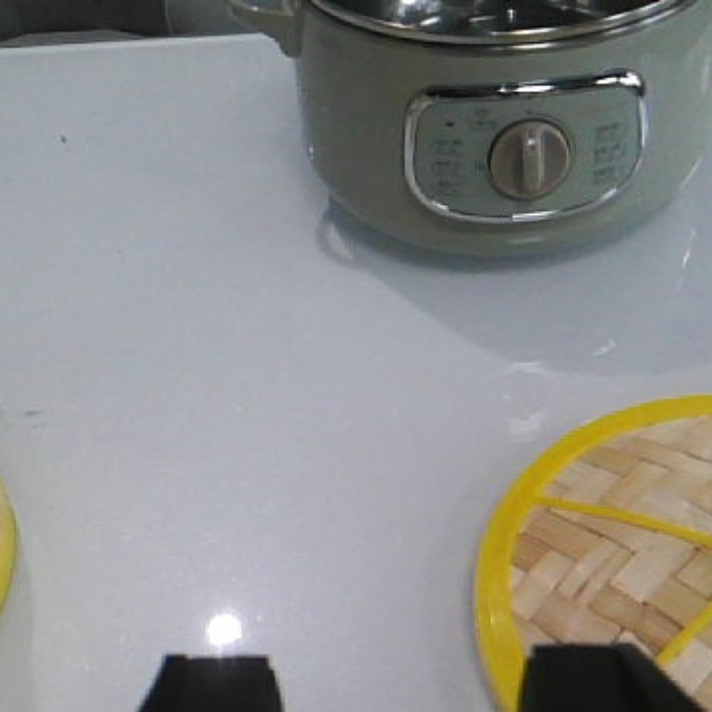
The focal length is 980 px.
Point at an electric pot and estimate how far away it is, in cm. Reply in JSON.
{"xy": [483, 128], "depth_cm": 47.9}
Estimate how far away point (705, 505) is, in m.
0.410
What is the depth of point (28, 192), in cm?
65.4
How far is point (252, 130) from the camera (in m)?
0.681
